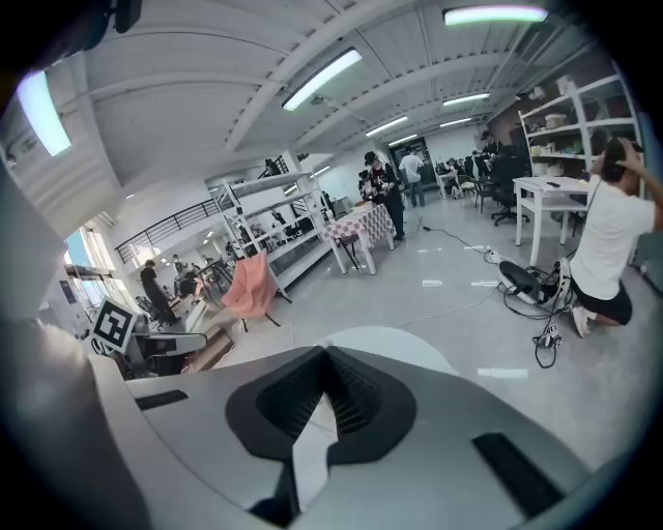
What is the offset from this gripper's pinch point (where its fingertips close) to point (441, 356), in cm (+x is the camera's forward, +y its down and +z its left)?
(19.3, 16.1, -28.2)

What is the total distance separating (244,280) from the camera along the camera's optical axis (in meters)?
2.047

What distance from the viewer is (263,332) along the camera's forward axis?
176.1 cm

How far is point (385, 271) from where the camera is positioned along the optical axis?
76.43 inches

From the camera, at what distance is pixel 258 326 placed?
75.51 inches

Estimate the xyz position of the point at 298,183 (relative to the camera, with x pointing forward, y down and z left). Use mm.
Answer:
(3322, -1982, 693)

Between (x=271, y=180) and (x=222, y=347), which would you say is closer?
(x=222, y=347)

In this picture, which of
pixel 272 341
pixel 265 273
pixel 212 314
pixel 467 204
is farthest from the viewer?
pixel 467 204

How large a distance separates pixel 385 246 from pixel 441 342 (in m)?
1.944

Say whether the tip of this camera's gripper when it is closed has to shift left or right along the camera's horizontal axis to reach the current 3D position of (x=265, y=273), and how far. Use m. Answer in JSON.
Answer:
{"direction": "left", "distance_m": 0.758}

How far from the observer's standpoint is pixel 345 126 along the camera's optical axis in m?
3.166

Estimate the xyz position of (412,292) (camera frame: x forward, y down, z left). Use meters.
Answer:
(1.424, 0.235, -0.835)

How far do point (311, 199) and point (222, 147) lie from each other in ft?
6.847

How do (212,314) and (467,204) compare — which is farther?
(467,204)

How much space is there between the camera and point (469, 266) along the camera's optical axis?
1321 millimetres

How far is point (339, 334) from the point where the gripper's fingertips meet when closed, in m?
0.437

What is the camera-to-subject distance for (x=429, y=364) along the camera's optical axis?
0.297m

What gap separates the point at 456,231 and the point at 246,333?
11.437 feet

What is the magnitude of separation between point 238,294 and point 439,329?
2225mm

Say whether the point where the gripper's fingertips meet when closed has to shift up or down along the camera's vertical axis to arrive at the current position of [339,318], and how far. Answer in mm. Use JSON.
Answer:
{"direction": "down", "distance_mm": 452}

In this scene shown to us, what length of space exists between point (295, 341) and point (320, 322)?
319 mm

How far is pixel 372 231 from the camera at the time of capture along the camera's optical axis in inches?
72.93

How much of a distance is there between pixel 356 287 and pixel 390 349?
1.530 m

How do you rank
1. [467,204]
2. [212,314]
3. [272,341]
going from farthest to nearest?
[467,204] → [212,314] → [272,341]

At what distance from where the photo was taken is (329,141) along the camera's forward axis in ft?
12.360

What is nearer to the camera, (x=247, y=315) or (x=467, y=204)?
(x=247, y=315)

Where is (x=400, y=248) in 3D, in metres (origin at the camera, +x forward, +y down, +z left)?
(2.314, -0.313, -1.132)
